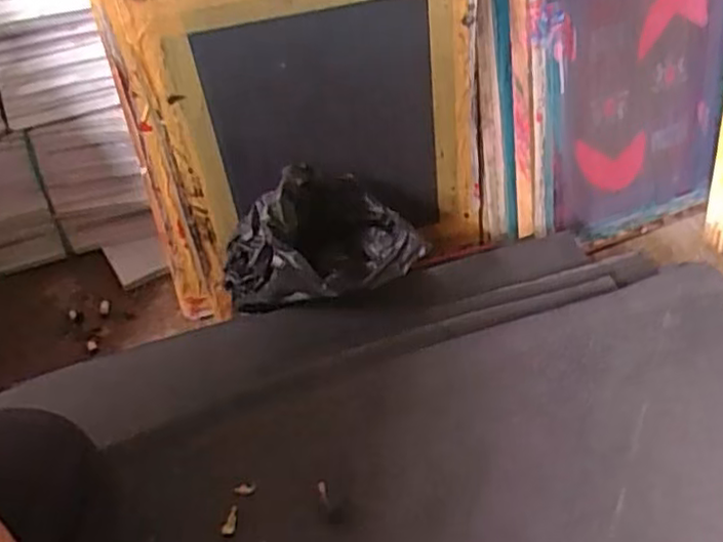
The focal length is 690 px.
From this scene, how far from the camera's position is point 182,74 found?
657 millimetres

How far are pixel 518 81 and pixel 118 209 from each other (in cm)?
52.1

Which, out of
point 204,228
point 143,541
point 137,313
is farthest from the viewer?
point 137,313

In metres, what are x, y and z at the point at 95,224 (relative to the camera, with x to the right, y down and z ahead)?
(-0.332, -0.064, 0.927)

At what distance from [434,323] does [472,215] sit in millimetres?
222

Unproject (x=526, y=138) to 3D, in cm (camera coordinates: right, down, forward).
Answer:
(20.0, -16.0, 80.9)

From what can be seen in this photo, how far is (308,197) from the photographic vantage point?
0.760 m

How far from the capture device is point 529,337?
0.651 m

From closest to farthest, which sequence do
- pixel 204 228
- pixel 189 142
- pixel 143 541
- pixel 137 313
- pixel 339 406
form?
pixel 143 541 < pixel 339 406 < pixel 189 142 < pixel 204 228 < pixel 137 313

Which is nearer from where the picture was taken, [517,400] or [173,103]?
[517,400]

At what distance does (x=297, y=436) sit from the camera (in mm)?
604

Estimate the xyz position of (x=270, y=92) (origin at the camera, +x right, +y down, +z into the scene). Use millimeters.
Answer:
(-92, -185, 714)

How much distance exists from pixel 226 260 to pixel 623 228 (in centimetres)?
53.0

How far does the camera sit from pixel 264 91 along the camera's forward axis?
71.2 centimetres

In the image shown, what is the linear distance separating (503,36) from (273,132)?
281 mm

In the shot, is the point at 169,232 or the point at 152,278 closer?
the point at 169,232

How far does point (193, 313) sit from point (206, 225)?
15.8cm

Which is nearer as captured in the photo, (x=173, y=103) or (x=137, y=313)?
(x=173, y=103)

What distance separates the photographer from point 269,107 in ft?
2.377

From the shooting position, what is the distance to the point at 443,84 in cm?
75.2

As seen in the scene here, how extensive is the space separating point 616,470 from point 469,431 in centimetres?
12.5

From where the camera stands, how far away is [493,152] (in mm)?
850

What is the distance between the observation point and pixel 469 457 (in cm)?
58.8
